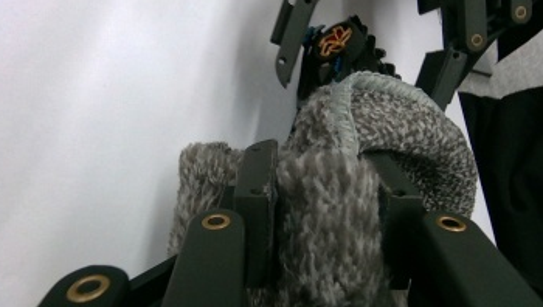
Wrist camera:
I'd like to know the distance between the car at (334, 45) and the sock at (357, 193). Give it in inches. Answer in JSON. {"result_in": 4.4}
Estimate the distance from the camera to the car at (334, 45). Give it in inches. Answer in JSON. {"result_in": 6.3}
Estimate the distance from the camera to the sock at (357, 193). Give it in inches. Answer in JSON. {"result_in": 2.7}
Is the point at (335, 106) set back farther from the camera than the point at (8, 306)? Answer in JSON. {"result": false}
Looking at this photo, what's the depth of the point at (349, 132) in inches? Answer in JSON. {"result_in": 3.1}
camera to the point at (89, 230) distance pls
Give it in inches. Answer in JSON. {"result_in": 5.6}
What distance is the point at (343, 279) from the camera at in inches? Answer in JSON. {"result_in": 2.5}
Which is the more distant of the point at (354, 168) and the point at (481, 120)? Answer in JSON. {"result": "point at (481, 120)"}
